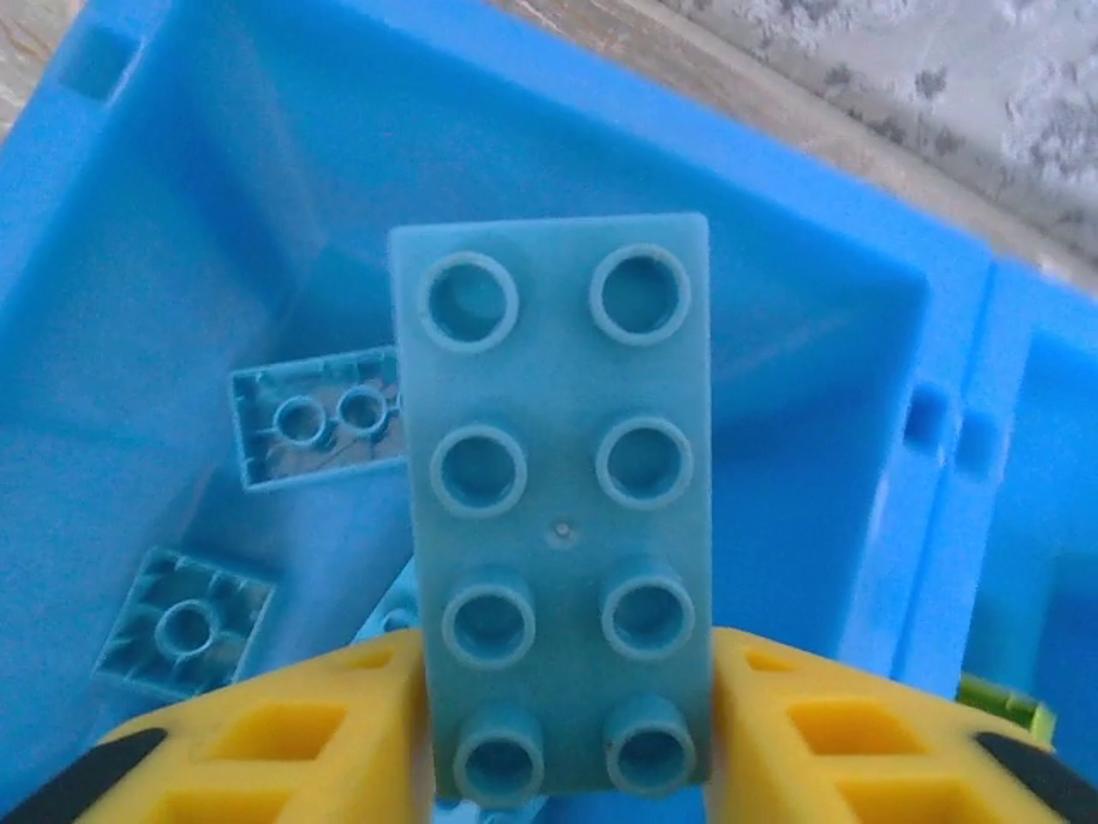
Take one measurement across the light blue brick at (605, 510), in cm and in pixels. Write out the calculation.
Actual size ≈ 3.2 cm
Edges: (413, 520), (710, 505)
Apparent size = √((710 - 413)² + (520 - 505)²) = 297 px
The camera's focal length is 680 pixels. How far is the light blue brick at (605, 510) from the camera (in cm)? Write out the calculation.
Depth = focal length · actual size / apparent size = 680 · 3.2 / 297 = 7.3 cm
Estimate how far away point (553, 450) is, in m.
0.071
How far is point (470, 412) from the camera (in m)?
0.070
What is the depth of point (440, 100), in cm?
11.5
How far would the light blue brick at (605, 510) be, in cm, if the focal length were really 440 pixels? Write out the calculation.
Depth = focal length · actual size / apparent size = 440 · 3.2 / 297 = 4.7 cm
